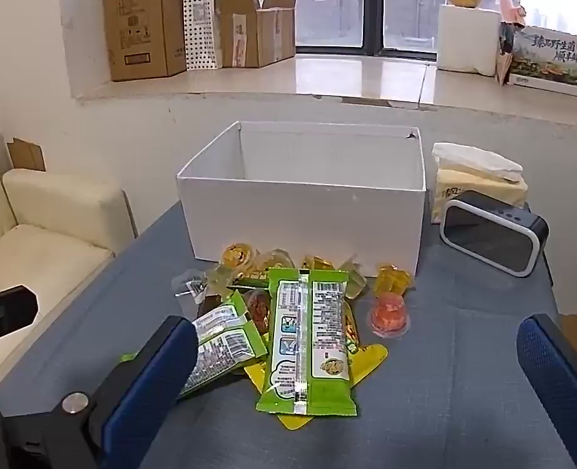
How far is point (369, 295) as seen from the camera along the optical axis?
42.7 centimetres

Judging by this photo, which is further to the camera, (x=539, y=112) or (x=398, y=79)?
(x=398, y=79)

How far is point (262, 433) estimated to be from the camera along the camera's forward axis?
0.298m

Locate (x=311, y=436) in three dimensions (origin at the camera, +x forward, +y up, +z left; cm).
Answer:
(29.2, -16.9, -1.3)

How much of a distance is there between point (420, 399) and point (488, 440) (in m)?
0.073

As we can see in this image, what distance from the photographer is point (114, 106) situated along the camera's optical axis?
2.871ft

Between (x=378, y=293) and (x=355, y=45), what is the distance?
0.997m

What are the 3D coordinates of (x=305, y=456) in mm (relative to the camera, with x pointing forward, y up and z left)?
(277, -180, -7)

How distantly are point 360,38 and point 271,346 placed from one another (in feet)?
3.603

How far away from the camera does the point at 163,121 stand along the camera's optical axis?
33.11 inches

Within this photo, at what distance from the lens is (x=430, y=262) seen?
0.464 metres

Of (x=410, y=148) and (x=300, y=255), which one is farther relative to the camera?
(x=410, y=148)

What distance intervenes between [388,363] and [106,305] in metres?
0.336

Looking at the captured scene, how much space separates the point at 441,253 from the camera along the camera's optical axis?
0.475 meters

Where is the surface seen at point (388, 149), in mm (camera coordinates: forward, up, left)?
(564, 129, -151)

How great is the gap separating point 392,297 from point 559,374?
1.027 feet

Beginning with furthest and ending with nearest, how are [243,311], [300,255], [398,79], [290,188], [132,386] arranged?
[398,79] → [300,255] → [290,188] → [243,311] → [132,386]

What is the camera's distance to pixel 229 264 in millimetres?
455

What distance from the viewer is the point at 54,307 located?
83.2 cm

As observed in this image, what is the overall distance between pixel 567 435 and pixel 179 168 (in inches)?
36.13

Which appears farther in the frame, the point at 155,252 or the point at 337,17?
the point at 337,17

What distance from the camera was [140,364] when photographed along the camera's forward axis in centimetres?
8.6

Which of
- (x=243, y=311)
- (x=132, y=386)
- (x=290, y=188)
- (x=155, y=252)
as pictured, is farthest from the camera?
(x=155, y=252)
